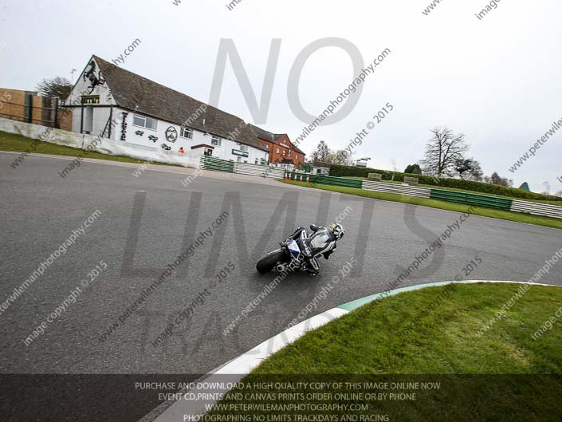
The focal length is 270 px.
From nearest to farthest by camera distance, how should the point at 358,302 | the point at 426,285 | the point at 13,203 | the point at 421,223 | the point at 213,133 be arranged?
the point at 358,302 → the point at 426,285 → the point at 13,203 → the point at 421,223 → the point at 213,133

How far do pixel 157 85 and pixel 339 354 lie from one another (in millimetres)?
38534

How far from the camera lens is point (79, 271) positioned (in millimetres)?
3849

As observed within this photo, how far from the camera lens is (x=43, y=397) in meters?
1.99

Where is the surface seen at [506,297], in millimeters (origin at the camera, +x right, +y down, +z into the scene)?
(3725, 1433, 4315)

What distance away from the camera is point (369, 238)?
24.4 ft

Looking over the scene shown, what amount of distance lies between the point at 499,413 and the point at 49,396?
11.3ft

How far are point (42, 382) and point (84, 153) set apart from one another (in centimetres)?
2281

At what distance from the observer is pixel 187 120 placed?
3427 centimetres

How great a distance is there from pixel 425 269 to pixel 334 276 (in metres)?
2.24

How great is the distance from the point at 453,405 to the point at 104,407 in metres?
2.66

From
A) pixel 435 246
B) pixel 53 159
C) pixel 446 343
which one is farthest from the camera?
pixel 53 159

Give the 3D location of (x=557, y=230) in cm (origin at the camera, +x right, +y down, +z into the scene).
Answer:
(1513, 105, 1422)

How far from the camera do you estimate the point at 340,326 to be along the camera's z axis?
3171 mm

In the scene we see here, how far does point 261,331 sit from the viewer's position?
310 centimetres

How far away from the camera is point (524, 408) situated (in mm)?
2125

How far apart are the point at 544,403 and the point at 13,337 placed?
4725mm

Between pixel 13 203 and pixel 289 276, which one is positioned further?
pixel 13 203

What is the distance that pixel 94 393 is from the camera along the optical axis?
2.07 m

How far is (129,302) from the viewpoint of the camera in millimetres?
3344

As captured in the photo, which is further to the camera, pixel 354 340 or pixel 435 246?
pixel 435 246

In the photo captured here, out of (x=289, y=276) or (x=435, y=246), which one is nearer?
(x=289, y=276)

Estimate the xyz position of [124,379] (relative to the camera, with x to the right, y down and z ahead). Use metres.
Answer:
(-1.28, 1.39, 2.24)
